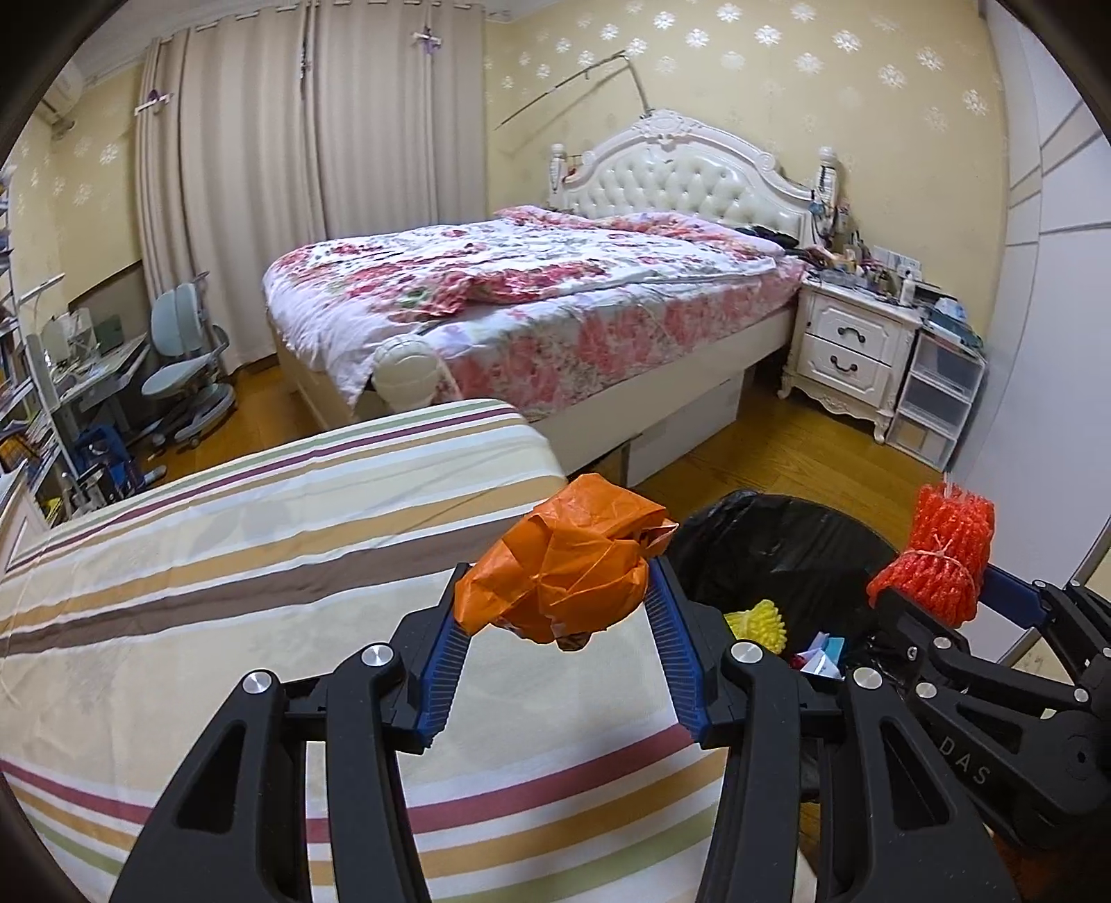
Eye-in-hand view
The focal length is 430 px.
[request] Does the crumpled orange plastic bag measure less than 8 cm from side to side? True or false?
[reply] True.
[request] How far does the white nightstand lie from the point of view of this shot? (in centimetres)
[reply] 134.8 cm.
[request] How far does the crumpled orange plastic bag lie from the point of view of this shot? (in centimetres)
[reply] 9.3 cm.
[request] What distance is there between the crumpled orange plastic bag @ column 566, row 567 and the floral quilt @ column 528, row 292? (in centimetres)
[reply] 70.1 cm.
